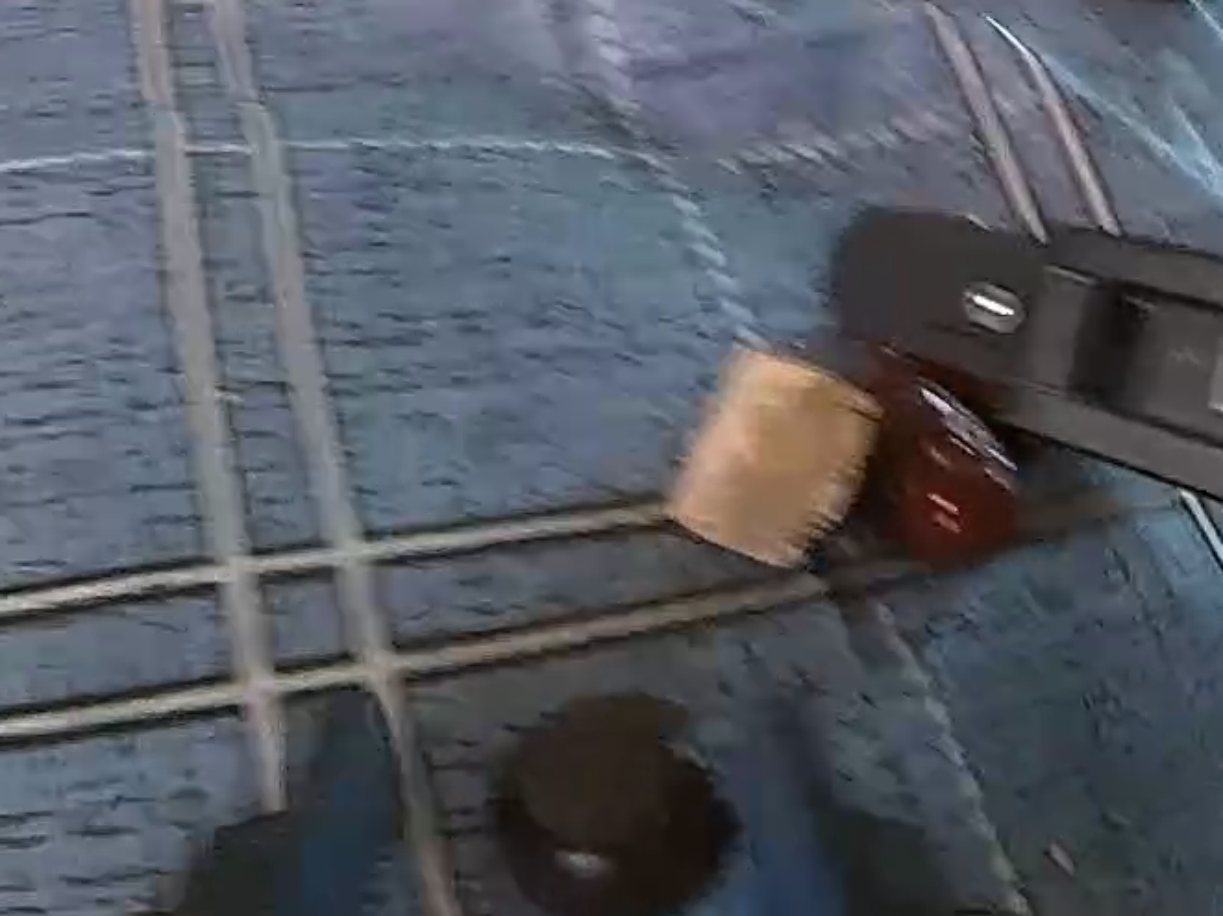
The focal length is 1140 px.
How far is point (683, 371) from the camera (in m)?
0.172
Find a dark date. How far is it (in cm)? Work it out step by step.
Location: (613, 835)
Edges: (505, 863), (705, 768)
Size in the image = √((705 − 505)² + (863 − 768)²) = 221 px
Physical size ≈ 2.4 cm
Depth = focal length × physical size / size in the image = 1140 × 2.4 / 221 = 12.4 cm
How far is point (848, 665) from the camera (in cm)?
14.8
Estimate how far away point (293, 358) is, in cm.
15.7
